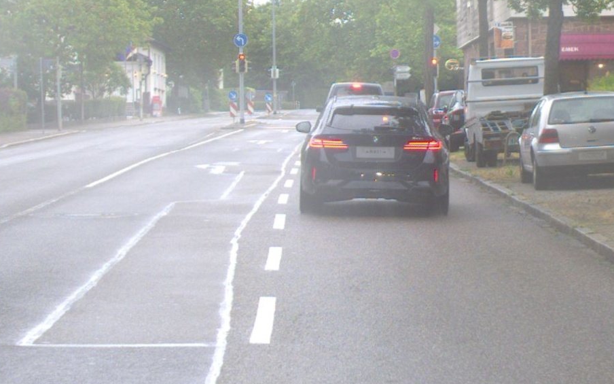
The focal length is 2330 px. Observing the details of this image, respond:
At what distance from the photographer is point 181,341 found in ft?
48.1

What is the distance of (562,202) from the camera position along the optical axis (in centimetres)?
3018

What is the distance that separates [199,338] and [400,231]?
1097 cm

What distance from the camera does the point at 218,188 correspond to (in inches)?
1131

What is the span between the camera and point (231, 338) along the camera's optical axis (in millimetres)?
14546

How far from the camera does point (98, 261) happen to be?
20607 mm

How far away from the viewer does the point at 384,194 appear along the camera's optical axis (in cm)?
2861

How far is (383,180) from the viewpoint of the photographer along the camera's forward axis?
28.6 m

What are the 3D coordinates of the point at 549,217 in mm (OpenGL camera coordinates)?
(2979, -304, -28539)

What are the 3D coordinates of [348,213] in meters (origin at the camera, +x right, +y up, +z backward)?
(0.51, -0.27, -28.79)

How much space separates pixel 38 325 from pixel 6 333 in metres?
0.61

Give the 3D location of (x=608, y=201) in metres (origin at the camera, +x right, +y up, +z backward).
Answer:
(3.95, -0.13, -30.41)

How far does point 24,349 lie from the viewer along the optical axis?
1377 centimetres

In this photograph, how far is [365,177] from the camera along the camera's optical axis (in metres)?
28.4

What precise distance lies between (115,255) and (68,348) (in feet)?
23.9
